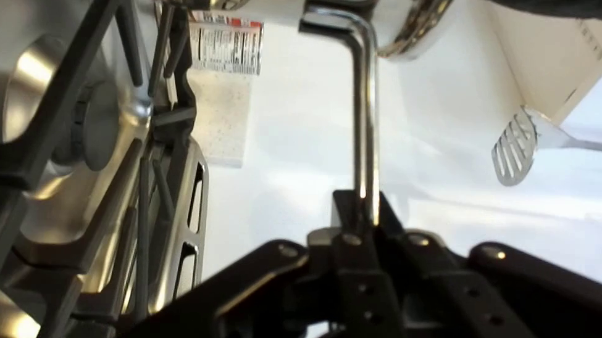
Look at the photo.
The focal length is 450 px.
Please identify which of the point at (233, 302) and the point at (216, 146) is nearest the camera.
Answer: The point at (233, 302)
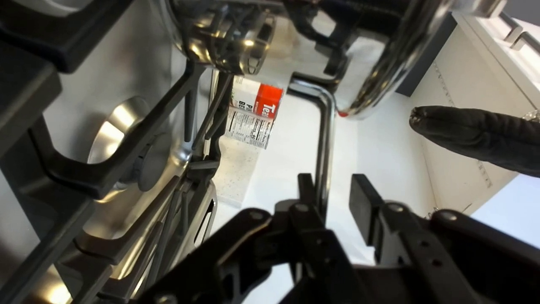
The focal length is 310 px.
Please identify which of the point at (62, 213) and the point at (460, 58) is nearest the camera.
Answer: The point at (62, 213)
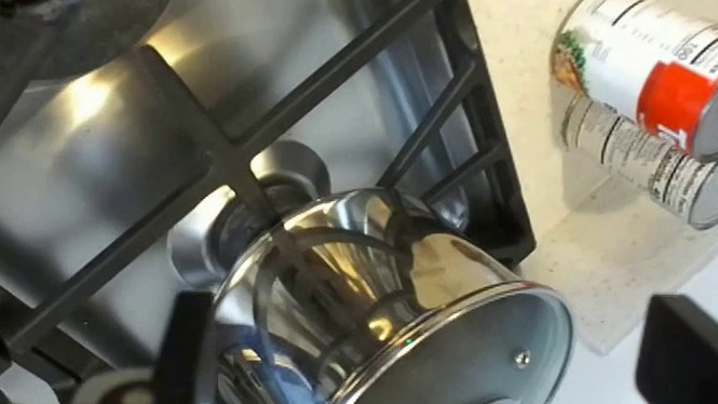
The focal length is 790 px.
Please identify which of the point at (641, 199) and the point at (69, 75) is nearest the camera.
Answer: The point at (69, 75)
